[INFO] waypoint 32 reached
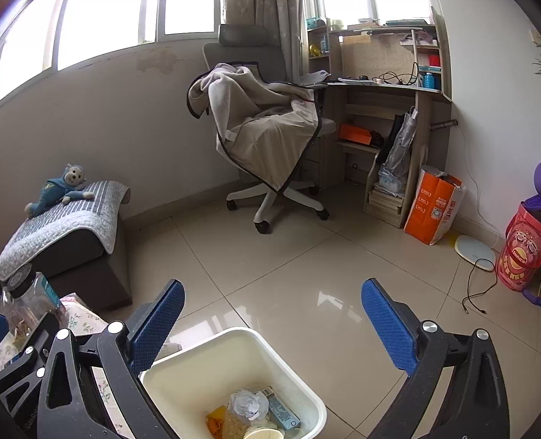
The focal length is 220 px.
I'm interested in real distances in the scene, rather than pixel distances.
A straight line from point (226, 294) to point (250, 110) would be 74.0 cm long.
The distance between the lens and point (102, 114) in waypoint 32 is 77.9 cm.
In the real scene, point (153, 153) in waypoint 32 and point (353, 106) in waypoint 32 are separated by 125.5 cm, point to point.
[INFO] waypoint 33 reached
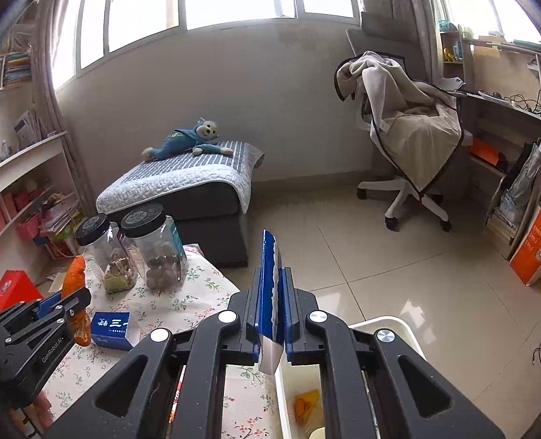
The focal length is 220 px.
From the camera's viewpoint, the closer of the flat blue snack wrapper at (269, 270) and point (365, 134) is the flat blue snack wrapper at (269, 270).
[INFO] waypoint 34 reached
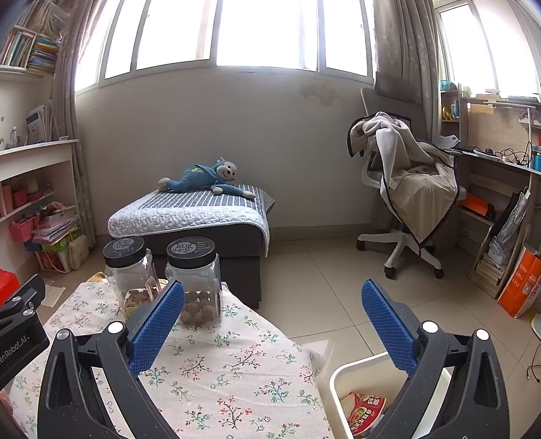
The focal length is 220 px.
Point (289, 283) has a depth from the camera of 94.9 cm.
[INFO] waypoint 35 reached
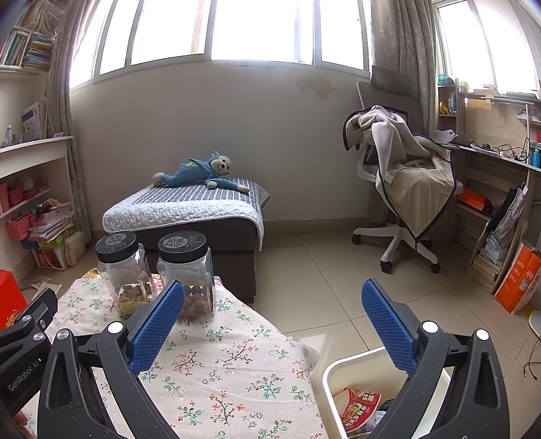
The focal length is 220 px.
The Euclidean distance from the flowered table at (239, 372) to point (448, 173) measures 112.7 cm.
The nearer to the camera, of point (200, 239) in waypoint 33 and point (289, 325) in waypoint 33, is point (289, 325) in waypoint 33.
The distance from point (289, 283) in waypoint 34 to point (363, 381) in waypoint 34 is 65.2 cm.
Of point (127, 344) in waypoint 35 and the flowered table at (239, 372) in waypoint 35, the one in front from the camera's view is point (127, 344) in waypoint 35.
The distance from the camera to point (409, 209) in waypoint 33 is 102.2 cm.
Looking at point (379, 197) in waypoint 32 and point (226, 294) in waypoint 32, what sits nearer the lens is point (226, 294) in waypoint 32.
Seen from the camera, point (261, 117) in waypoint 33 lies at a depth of 109.1 cm.
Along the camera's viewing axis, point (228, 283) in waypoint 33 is 44.0 cm out.
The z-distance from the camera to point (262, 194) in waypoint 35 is 108.8 cm.
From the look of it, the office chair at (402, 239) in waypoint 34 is 106.5 cm from the camera.
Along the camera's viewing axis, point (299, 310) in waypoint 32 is 64.9 cm out.
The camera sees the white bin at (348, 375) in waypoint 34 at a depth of 28.9 cm.
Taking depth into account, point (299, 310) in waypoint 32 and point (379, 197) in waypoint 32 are 73.6 cm apart.
